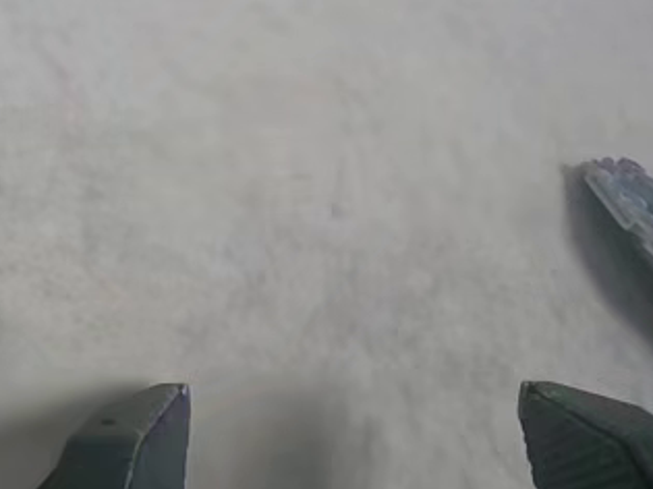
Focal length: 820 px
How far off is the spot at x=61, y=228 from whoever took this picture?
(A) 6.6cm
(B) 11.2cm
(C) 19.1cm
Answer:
B
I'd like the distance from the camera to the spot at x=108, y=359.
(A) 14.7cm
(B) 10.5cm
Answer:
B
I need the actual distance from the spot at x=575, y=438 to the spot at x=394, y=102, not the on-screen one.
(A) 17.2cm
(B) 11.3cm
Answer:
B
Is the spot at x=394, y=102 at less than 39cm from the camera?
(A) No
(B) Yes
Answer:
B
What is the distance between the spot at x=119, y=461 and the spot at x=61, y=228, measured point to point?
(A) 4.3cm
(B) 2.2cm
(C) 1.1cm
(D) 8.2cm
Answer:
A
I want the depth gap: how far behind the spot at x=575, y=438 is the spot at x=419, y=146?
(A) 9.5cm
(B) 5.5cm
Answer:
A
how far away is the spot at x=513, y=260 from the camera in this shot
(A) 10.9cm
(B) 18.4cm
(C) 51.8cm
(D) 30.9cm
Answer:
B
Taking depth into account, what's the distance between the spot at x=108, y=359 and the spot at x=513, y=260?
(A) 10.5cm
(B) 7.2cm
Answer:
A
